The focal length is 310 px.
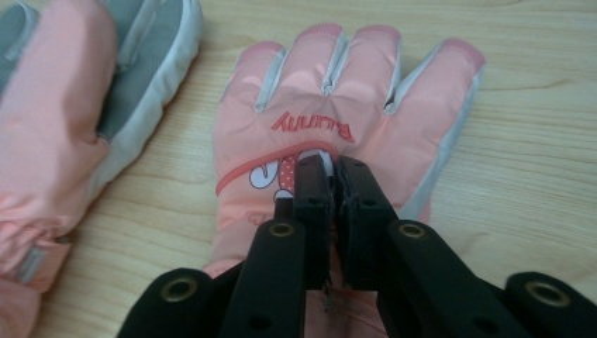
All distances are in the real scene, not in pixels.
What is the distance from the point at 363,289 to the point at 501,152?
0.12 metres

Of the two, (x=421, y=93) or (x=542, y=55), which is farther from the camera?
(x=542, y=55)

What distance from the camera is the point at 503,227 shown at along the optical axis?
0.14 meters

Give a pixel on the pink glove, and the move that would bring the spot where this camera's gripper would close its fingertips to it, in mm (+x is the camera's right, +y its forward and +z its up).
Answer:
(338, 133), offset (5, -5, 19)

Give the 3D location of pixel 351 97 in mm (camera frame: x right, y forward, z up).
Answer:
(21, 120, 28)

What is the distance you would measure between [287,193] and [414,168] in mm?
46

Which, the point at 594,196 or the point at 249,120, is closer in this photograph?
the point at 249,120

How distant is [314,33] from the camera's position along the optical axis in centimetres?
15.5

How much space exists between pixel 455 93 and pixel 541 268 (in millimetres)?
88

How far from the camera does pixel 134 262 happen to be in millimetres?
141

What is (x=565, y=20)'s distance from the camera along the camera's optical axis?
18.8 cm

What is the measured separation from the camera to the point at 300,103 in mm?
117

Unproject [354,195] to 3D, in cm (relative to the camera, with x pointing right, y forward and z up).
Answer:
(1.5, 8.1, -0.7)

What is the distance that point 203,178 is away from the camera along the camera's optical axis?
0.511ft

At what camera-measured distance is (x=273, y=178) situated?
10.8 cm

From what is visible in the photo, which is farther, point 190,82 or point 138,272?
point 190,82

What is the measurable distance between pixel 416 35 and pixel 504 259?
0.446 ft

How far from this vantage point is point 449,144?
0.389 feet
